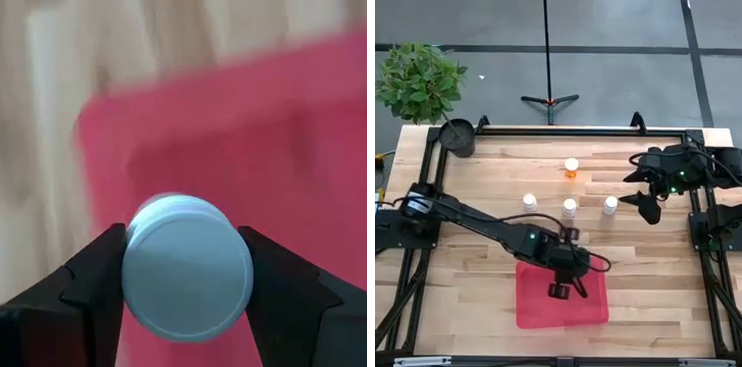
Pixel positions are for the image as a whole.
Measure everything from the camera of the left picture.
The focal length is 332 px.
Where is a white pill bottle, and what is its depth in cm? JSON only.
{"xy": [187, 267], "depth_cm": 8.3}
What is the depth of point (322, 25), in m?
0.22
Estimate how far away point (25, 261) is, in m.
0.21
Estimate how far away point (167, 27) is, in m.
0.23
